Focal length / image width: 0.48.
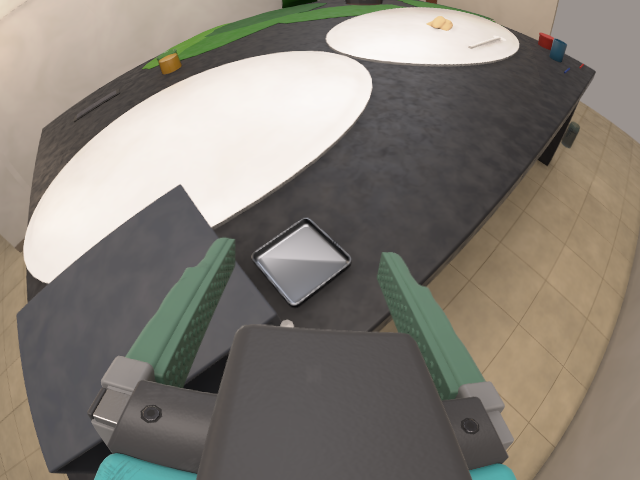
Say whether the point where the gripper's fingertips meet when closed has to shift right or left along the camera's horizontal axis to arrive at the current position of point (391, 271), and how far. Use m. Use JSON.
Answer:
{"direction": "right", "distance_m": 0.042}

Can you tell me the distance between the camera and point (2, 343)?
1227 millimetres

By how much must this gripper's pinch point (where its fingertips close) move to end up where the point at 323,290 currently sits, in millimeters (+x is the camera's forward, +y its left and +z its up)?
(329, -12, -72)

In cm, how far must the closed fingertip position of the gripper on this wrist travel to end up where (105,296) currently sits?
30.5

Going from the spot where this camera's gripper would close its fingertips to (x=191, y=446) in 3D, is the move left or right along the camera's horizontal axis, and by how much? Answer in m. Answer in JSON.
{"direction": "left", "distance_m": 0.017}

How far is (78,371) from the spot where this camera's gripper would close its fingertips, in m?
0.32

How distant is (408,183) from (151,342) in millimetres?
609

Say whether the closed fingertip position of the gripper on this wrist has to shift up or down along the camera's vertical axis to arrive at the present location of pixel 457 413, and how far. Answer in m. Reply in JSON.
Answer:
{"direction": "down", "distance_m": 0.029}

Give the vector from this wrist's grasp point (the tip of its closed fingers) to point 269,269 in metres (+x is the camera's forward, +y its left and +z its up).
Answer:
(0.357, 0.081, -0.041)

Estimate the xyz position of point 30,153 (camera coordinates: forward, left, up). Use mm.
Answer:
(1411, 2048, 612)

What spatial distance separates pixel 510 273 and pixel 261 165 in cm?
129.2

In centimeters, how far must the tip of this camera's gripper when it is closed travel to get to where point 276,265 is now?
36.9

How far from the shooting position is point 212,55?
1.23 metres

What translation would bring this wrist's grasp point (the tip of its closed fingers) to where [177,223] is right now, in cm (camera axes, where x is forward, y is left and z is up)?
(20.1, 17.9, 3.2)

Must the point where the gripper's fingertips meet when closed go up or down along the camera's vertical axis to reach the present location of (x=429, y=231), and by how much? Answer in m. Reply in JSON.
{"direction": "up", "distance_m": 0.026}

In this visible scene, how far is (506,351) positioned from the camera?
1.09 m

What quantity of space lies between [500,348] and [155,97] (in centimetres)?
173.9

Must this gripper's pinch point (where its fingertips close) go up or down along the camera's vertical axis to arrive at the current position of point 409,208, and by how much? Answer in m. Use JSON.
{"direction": "up", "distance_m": 0.072}

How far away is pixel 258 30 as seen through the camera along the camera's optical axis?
138.6cm

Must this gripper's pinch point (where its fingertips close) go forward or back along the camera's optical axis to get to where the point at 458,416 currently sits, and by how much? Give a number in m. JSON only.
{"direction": "back", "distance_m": 0.112}
